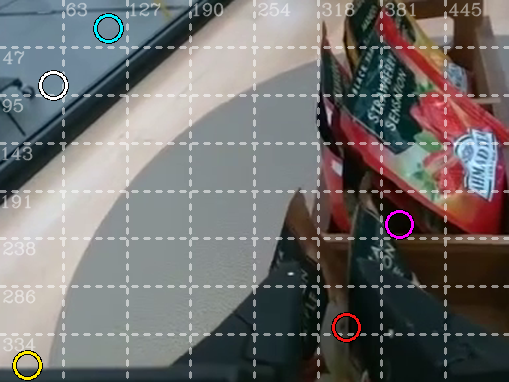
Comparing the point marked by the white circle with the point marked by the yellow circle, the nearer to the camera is the point marked by the yellow circle.
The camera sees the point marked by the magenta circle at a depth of 0.141 meters.
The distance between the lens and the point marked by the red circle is 0.126 meters.
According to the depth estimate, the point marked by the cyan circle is 3.209 meters from the camera.
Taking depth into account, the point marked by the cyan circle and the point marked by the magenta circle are 3.479 meters apart.
